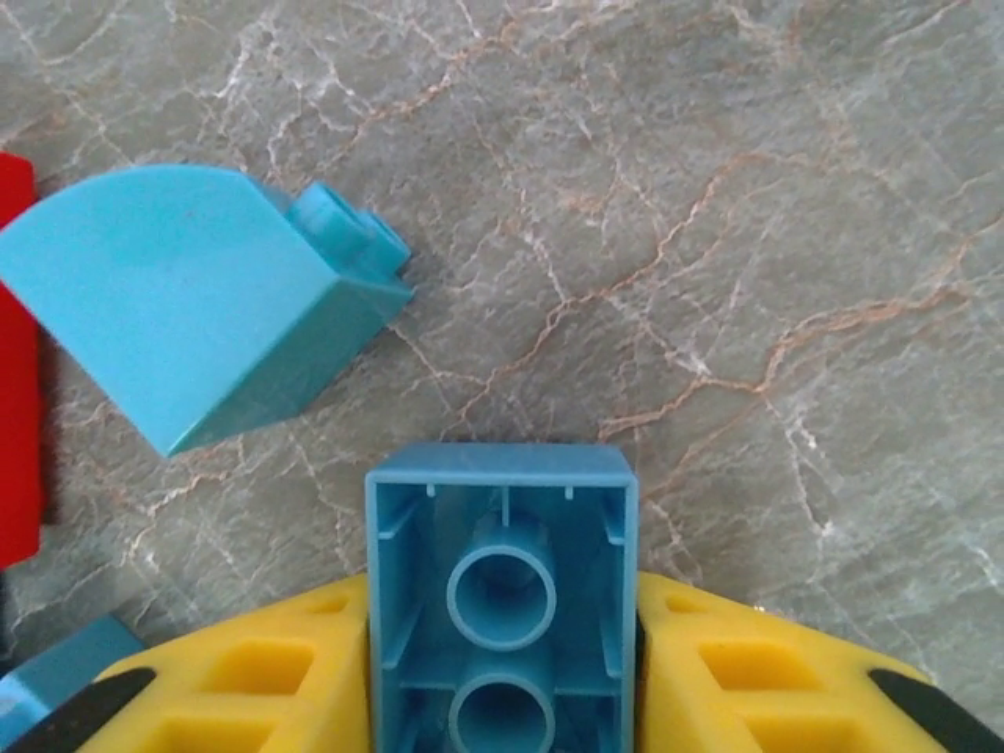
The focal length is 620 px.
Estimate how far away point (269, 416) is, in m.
0.085
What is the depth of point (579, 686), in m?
0.078
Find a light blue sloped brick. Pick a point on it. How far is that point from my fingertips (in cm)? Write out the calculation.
Where the fingertips would meet: pixel (511, 602), depth ~ 9.3 cm
Light blue sloped brick: pixel (204, 298), depth ~ 6.6 cm
Forward = object depth - fingertip depth = 6.6 - 9.3 = -2.7 cm
Right of the fingertips ~ -3.3 cm
Down from the fingertips ~ -4.3 cm
Distance = sqrt(forward**2 + right**2 + down**2) = sqrt((-2.7)**2 + (-3.3)**2 + (-4.3)**2) = 6.1 cm
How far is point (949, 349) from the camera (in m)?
0.087
